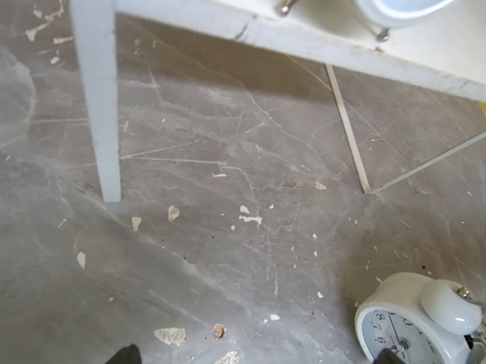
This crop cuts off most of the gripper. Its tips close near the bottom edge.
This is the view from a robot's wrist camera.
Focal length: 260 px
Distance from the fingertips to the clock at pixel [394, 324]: 17.2 cm.
